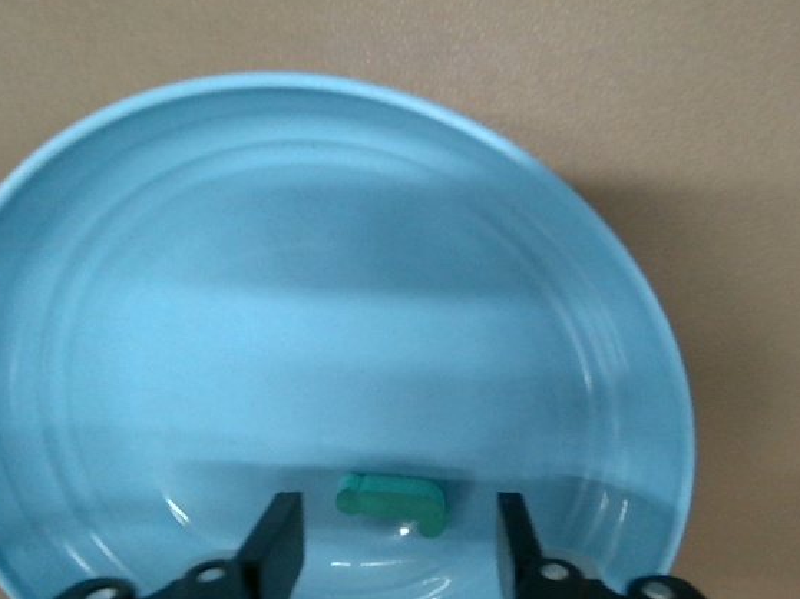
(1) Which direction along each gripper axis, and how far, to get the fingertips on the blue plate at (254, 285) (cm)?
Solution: 3.8 left, 7.0 up and 0.8 back
